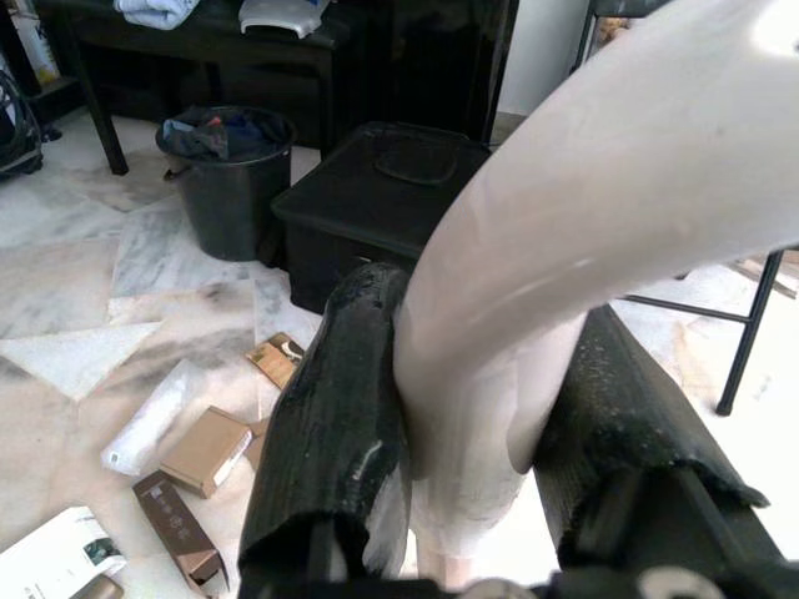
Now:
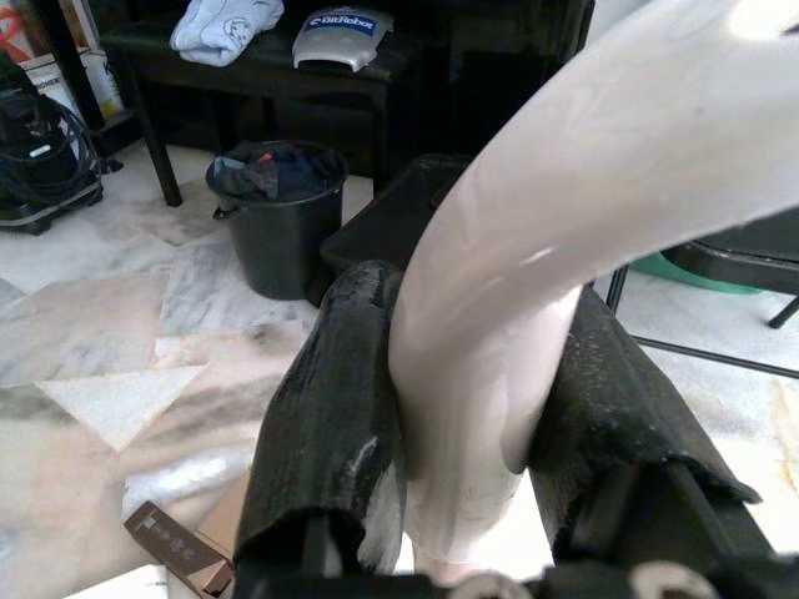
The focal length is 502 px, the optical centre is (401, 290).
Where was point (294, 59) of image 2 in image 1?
[240, 24]
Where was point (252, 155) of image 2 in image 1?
[201, 118]
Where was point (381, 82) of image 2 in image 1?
[326, 50]
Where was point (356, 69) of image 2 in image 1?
[301, 36]
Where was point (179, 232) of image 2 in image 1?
[126, 199]
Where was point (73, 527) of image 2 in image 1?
[35, 470]
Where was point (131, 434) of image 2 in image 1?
[89, 386]
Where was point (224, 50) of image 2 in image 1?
[169, 13]
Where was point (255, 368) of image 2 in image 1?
[210, 323]
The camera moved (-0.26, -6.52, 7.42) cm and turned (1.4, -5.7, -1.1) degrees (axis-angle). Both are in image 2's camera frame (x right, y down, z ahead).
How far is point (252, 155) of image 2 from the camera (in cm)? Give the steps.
Match in image 1: (201, 118)
Lens distortion: small
Corrected for the turn = (201, 118) rotated by (-1.4, 5.7, 1.1) degrees = (261, 134)
Disparity in y = 134 - 155 = -21 px
Pixels from centre = 134 - 290 = -156 px
Depth = (focal length × move down - pixels from centre × move ahead) / disparity = (502 × (-6.52) - (-156) × 7.42) / (-21) = (-3273.04 - (-1157.52)) / (-21) = -2115.52 / (-21) = 100.7 cm
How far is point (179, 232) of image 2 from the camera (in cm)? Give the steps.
Match in image 1: (126, 199)
Lens distortion: small
Corrected for the turn = (126, 199) rotated by (-1.4, 5.7, 1.1) degrees = (190, 211)
Disparity in y = 211 - 232 = -21 px
Pixels from centre = 211 - 290 = -79 px
Depth = (focal length × move down - pixels from centre × move ahead) / disparity = (502 × (-6.52) - (-79) × 7.42) / (-21) = (-3273.04 - (-586.18)) / (-21) = -2686.86 / (-21) = 127.9 cm
